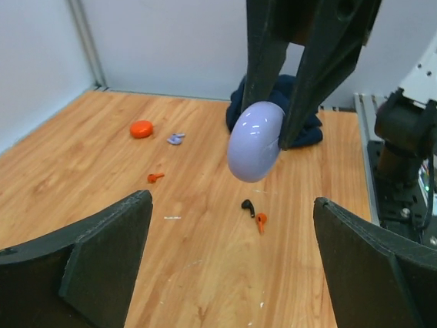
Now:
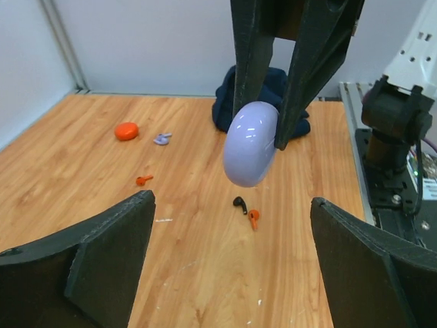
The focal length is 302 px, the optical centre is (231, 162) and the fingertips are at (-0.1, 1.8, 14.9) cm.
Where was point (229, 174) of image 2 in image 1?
[233, 169]
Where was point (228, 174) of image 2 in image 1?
[232, 170]
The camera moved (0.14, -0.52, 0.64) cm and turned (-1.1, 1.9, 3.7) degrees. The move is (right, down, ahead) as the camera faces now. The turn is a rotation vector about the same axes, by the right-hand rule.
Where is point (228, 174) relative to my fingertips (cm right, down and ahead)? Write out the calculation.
In image 1: (232, 170)
Lens distortion: small
Corrected for the turn = (232, 170) rotated by (1.1, -1.9, -3.7) degrees = (222, 164)
Shift in y = 164 − 174 = -10 px
Pixels from centre = 164 − 162 = 2 px
Depth = (focal length × move down − pixels from centre × move ahead) ÷ shift = (302 × (-0.52) − 2 × 0.64) ÷ (-10) = (-157.04 − 1.28) ÷ (-10) = -158.32 ÷ (-10) = 15.8 cm
Right of the camera = (x − centre x) × depth ÷ focal length = (228 − 231) × 15.8 ÷ 302 = -0.2 cm
Down from the camera = (y − centre y) × depth ÷ focal length = (174 − 162) × 15.8 ÷ 302 = 0.6 cm
Offset = (right, down, depth) − fingertips = (-0.2, 0.6, 15.8) − (-0.1, 1.8, 14.9) = (-0.1, -1.2, 0.9) cm
Between the fingers? maybe
